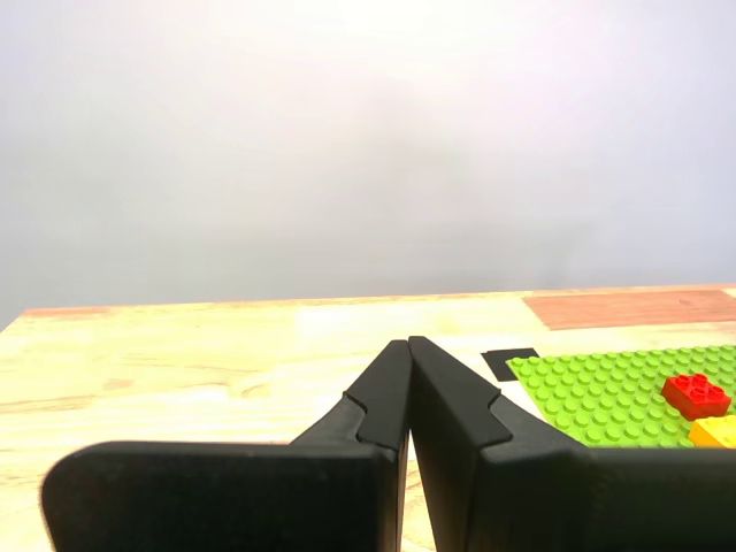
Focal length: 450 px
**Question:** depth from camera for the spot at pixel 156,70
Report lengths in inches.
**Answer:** 33.6in.

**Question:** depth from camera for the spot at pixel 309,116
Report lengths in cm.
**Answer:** 92.6cm.

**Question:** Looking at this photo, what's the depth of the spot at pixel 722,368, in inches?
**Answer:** 16.4in.

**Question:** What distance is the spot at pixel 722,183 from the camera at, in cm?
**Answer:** 111.4cm.

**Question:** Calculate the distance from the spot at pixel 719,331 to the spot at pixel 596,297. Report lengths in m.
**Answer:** 0.126m.

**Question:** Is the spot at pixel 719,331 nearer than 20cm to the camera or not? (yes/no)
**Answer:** No.

